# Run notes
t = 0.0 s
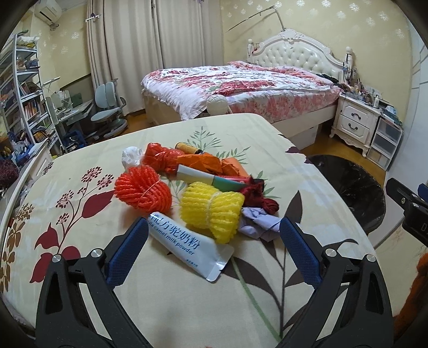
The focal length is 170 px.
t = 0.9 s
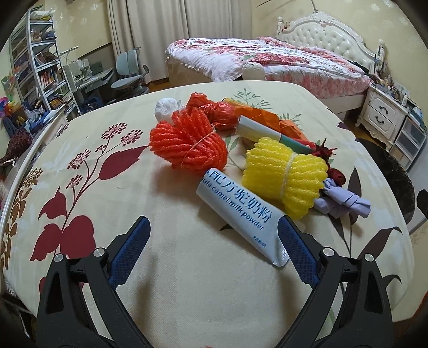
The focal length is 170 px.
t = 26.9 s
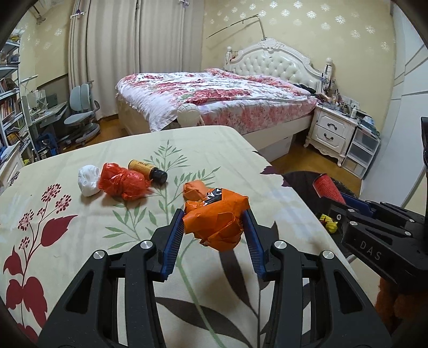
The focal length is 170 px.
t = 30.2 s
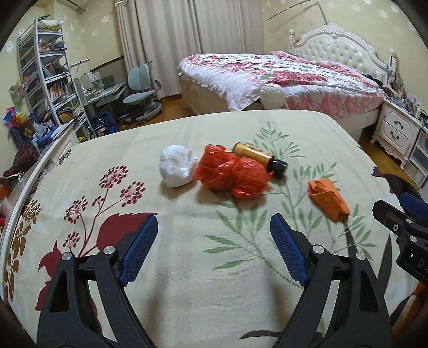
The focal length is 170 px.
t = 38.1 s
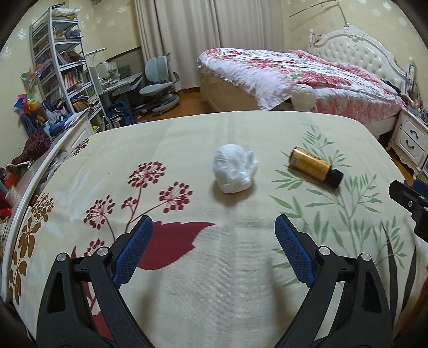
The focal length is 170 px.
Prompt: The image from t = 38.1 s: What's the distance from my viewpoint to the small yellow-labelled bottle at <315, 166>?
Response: Depth: 0.161 m.

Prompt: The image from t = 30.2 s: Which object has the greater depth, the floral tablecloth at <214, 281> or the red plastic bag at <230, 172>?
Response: That's the red plastic bag.

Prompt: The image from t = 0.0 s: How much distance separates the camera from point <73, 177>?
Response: 0.282 m.

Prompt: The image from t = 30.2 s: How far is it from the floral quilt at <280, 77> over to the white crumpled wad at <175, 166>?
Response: My estimate is 0.627 m.

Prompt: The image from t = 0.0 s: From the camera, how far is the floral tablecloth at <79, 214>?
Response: Somewhere near 0.201 m.

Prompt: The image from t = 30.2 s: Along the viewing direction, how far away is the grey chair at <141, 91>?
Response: The depth is 2.050 m.

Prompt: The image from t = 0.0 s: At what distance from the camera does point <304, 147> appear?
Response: Roughly 1.420 m.

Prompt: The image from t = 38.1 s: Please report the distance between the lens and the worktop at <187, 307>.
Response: The worktop at <187, 307> sits about 0.095 m away.

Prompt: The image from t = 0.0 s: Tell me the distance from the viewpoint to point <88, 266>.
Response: 0.051 m from the camera.

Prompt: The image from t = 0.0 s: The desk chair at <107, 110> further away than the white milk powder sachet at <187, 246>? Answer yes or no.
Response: Yes.

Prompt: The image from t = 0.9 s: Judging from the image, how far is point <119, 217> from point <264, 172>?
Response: Looks like 0.141 m.

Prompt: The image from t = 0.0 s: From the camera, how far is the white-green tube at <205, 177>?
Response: I'd say 0.201 m.

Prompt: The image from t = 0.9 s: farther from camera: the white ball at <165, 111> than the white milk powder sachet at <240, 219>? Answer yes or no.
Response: Yes.

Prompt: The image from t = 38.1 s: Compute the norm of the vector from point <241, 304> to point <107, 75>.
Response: 2.399 m or so.

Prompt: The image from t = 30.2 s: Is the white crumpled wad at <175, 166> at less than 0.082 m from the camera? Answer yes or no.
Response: No.

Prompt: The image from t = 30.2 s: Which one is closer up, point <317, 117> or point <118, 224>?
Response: It's point <118, 224>.

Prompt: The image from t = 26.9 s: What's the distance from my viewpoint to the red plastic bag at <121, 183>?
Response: About 0.202 m.

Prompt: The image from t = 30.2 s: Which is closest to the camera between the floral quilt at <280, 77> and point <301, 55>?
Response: That would be the floral quilt at <280, 77>.

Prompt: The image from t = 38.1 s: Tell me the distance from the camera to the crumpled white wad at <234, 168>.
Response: The camera is 0.158 m from the crumpled white wad at <234, 168>.

